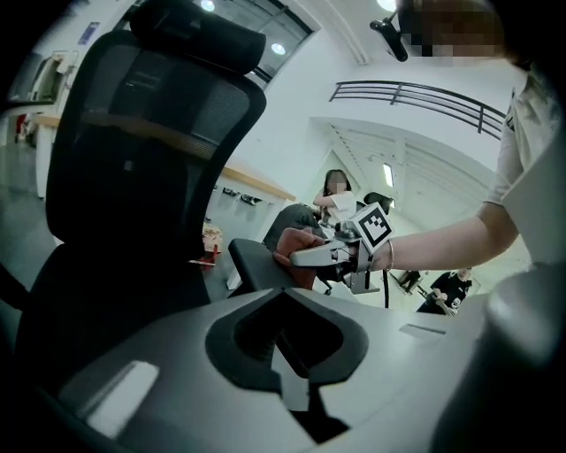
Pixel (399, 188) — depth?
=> Around 345.3 cm.
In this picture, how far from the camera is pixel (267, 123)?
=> Around 228.6 cm.
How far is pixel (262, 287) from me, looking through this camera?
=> Around 18.5 cm.
